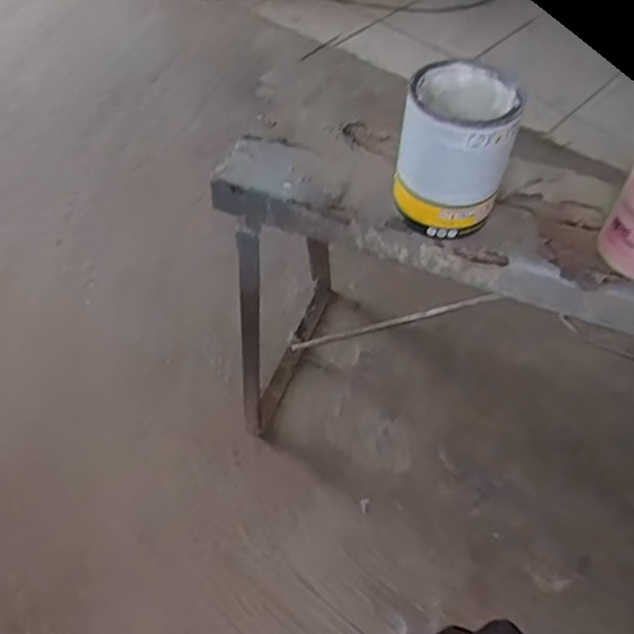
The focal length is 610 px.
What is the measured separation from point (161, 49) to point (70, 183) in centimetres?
42.0

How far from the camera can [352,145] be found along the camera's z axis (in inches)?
25.83

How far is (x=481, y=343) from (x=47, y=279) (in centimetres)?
78.2

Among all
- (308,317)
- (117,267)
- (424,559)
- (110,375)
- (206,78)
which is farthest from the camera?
(206,78)

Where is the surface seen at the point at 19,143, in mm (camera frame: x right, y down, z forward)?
(-650, -378, 1324)

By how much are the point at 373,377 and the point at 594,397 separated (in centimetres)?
37.0

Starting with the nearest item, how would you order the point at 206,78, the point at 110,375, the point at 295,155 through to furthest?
the point at 295,155 → the point at 110,375 → the point at 206,78

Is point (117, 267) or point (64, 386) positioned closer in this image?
point (64, 386)

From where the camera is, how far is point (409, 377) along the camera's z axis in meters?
0.977

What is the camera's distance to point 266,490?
2.913ft

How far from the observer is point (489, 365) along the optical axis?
41.77 inches

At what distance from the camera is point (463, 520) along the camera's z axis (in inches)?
34.99

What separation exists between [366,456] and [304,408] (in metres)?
0.125

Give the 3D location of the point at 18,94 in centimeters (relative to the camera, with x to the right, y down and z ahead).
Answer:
(-69.7, -51.9, 141.6)

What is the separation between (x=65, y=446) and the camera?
2.950 ft

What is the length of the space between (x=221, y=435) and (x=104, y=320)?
0.986 ft

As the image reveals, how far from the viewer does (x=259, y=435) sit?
0.942 meters

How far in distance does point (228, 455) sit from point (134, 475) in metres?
0.137

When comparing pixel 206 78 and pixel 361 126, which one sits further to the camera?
pixel 206 78

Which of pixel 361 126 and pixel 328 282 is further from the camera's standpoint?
pixel 328 282

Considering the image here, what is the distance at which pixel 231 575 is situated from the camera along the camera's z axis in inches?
32.39

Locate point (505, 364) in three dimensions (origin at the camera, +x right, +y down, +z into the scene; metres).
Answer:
(0.322, 0.081, 1.037)

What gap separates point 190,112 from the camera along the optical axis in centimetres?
140.6
